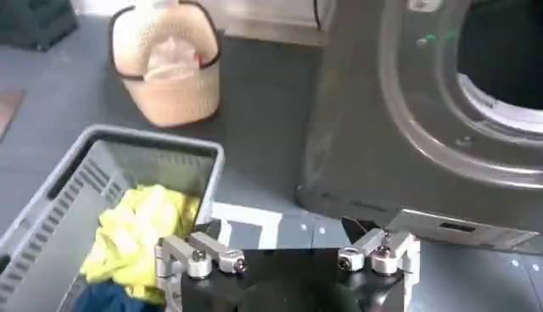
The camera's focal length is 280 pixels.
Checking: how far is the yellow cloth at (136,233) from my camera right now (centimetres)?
Approximately 56.3 cm
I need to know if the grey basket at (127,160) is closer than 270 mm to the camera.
No
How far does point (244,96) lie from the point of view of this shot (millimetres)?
Approximately 982 mm
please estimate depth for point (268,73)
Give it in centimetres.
Approximately 106.9 cm
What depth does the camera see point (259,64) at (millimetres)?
Approximately 1103 mm
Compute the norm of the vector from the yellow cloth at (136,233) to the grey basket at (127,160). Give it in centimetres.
Approximately 16.5 cm
